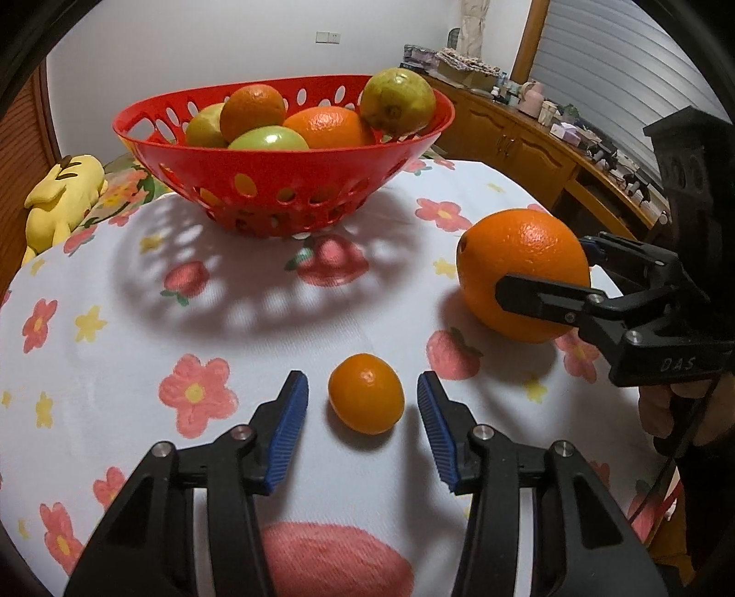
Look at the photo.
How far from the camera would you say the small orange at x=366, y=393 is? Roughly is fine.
Roughly 11 cm.

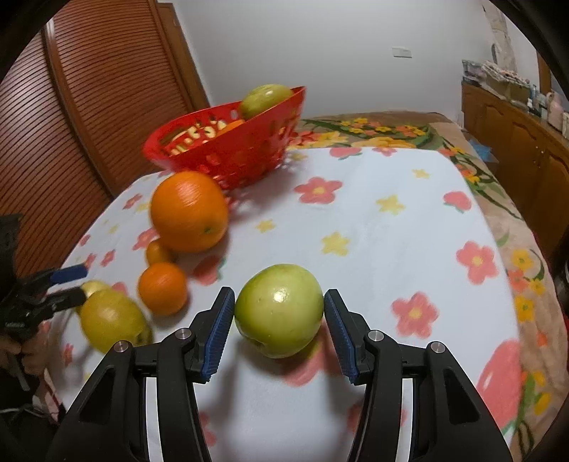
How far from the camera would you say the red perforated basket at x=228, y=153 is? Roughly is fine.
Roughly 21 cm.

